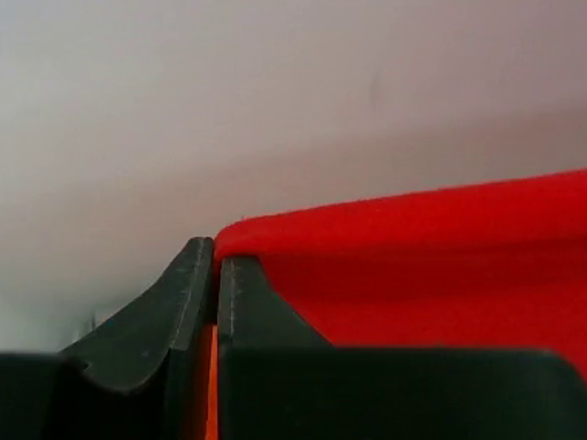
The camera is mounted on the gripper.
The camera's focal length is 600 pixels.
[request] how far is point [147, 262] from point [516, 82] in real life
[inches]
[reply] That's roughly 13.0 inches.
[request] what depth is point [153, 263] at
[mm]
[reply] Maybe 533 millimeters.
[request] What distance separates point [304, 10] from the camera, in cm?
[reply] About 30.4 centimeters.
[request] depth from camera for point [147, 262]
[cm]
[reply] Somewhere near 52.9 centimeters.
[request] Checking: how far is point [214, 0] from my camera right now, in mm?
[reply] It's roughly 291 millimeters from the lens.
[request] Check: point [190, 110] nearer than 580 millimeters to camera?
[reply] Yes.
